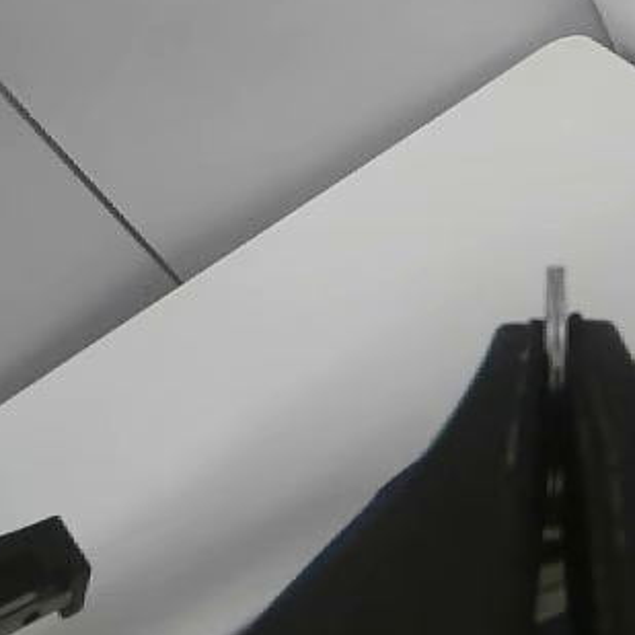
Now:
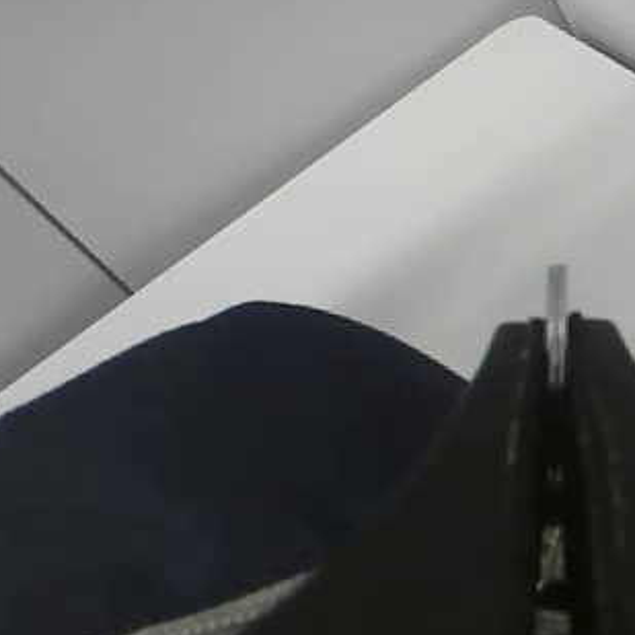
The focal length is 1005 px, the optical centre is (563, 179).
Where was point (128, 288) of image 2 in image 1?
[176, 276]
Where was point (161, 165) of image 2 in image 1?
[212, 160]
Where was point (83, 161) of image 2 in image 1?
[139, 153]
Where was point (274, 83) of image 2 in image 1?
[326, 86]
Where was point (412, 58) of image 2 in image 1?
[457, 68]
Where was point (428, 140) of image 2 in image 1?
[479, 152]
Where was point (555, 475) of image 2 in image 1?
on the gripper
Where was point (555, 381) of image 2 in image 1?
on the gripper
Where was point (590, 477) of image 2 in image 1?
on the gripper
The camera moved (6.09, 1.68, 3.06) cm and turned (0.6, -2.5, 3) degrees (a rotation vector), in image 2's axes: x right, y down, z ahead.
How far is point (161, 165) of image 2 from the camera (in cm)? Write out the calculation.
Same point in image 1: (212, 160)
Lens distortion: small
Corrected for the turn = (212, 160) rotated by (-0.6, 2.5, -3) degrees = (260, 188)
Shift in x = 260 - 161 = 99 px
Pixels from centre = 260 - 563 = -303 px
Depth = (focal length × move right - pixels from centre × move ahead) / shift = (1005 × 6.09 - (-303) × 3.06) / 99 = (6120.45 - (-927.18)) / 99 = 7047.63 / 99 = 71.2 cm
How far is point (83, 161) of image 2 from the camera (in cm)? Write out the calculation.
Same point in image 1: (139, 153)
Lens distortion: small
Corrected for the turn = (139, 153) rotated by (-0.6, 2.5, -3) degrees = (189, 185)
Shift in x = 189 - 83 = 106 px
Pixels from centre = 189 - 563 = -374 px
Depth = (focal length × move right - pixels from centre × move ahead) / shift = (1005 × 6.09 - (-374) × 3.06) / 106 = (6120.45 - (-1144.44)) / 106 = 7264.89 / 106 = 68.5 cm
